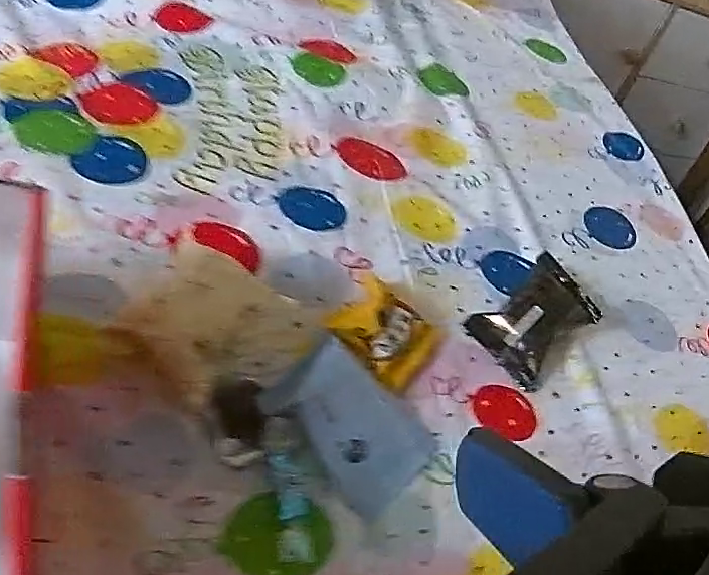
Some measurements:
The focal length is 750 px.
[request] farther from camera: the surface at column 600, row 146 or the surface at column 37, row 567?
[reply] The surface at column 600, row 146.
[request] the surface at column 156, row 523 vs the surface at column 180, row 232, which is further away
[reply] The surface at column 180, row 232.
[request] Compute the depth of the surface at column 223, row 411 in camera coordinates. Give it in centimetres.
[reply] 34.9cm.
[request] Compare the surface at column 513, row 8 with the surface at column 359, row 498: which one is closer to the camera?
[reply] The surface at column 359, row 498.
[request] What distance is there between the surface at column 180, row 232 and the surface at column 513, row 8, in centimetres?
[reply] 50.9cm.
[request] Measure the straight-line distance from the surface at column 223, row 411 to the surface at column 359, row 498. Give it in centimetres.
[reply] 7.6cm.
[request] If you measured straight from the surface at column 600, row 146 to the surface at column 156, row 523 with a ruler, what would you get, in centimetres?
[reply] 49.6cm.
